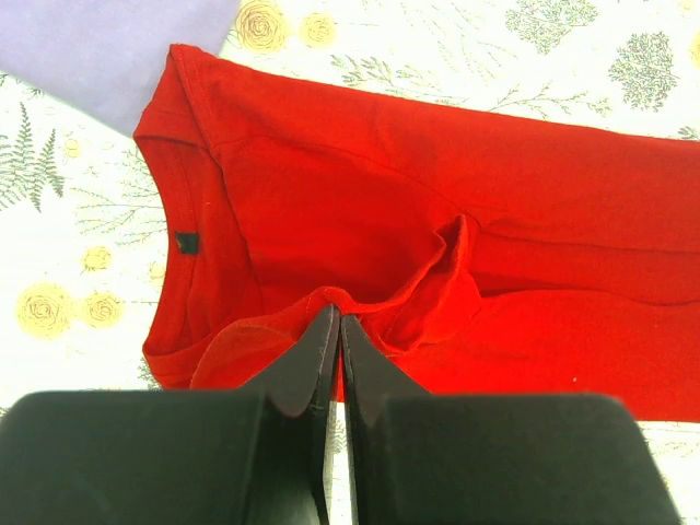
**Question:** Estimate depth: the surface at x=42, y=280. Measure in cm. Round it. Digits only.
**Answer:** 32

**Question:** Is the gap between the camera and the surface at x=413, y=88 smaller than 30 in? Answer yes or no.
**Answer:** yes

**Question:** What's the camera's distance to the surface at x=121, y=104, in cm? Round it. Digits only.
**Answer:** 29

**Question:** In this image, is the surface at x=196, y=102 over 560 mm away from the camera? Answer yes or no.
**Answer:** no

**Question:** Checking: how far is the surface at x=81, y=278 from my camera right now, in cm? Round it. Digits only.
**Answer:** 32

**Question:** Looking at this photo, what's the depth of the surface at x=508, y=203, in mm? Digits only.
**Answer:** 331

